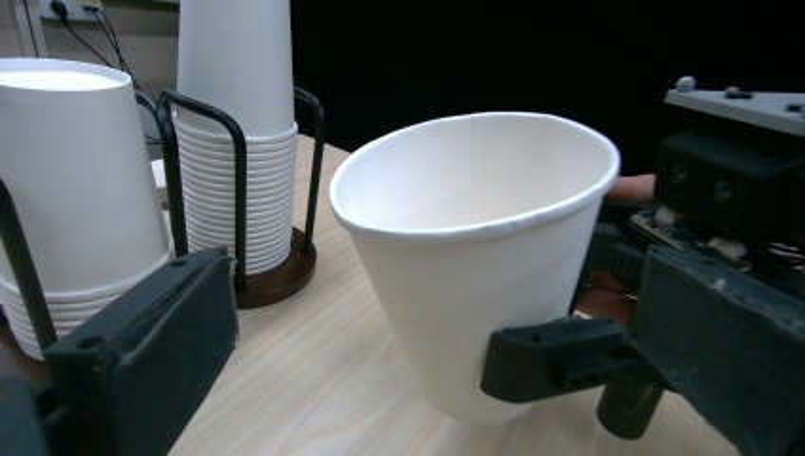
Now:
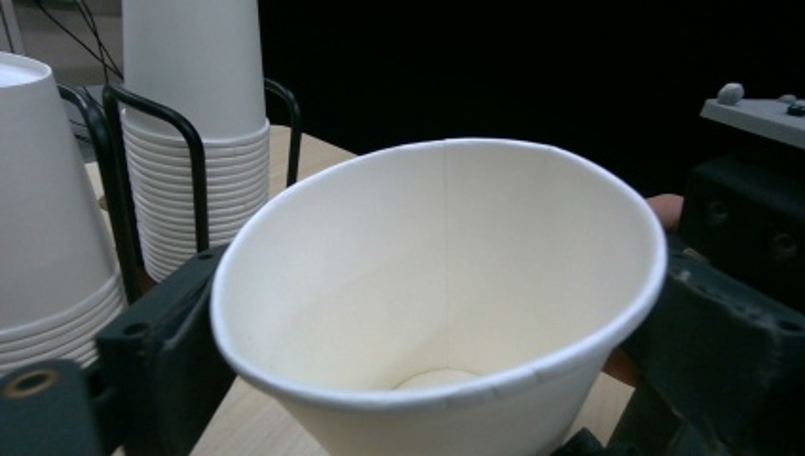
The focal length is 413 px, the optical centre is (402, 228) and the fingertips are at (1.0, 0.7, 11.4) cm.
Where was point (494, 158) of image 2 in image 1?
[508, 126]
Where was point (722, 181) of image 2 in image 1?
[681, 148]
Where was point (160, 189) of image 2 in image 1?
[206, 181]
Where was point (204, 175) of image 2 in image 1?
[245, 168]
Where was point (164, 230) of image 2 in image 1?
[206, 218]
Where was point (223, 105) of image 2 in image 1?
[260, 105]
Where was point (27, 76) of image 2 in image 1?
[110, 82]
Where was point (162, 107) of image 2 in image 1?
[210, 108]
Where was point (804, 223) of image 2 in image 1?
[736, 171]
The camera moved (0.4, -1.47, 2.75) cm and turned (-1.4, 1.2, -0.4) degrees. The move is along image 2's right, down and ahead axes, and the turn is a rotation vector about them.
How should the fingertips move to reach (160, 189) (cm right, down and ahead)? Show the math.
Same point in image 1: (206, 181)
Lens distortion: small
Corrected for the turn = (206, 181) rotated by (1.4, -1.2, 0.4) degrees = (195, 169)
Shift in x = 195 − 160 = 35 px
Pixels from centre = 195 − 402 = -207 px
Depth = (focal length × move right − pixels from centre × move ahead) / shift = (413 × 0.4 − (-207) × 2.75) / 35 = (165.2 − (-569.25)) / 35 = 734.45 / 35 = 21.0 cm
Right of the camera = (x − centre x) × depth / focal length = (160 − 402) × 21.0 / 413 = -12.3 cm
Down from the camera = (y − centre y) × depth / focal length = (189 − 228) × 21.0 / 413 = -2.0 cm
From the fingertips = (right, down, depth) − fingertips = (-12.3, -2.0, 21.0) − (1.0, 0.7, 11.4) = (-13.3, -2.7, 9.6) cm
Would closing now pinch that exact spot? no
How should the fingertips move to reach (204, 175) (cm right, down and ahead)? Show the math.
Same point in image 1: (245, 168)
Lens distortion: small
Corrected for the turn = (245, 168) rotated by (1.4, -1.2, 0.4) degrees = (235, 156)
Shift in x = 235 − 204 = 31 px
Pixels from centre = 235 − 402 = -167 px
Depth = (focal length × move right − pixels from centre × move ahead) / shift = (413 × 0.4 − (-167) × 2.75) / 31 = (165.2 − (-459.25)) / 31 = 624.45 / 31 = 20.1 cm
Right of the camera = (x − centre x) × depth / focal length = (204 − 402) × 20.1 / 413 = -9.6 cm
Down from the camera = (y − centre y) × depth / focal length = (175 − 228) × 20.1 / 413 = -2.6 cm
From the fingertips = (right, down, depth) − fingertips = (-9.6, -2.6, 20.1) − (1.0, 0.7, 11.4) = (-10.6, -3.3, 8.7) cm
Would closing now pinch that exact spot? no
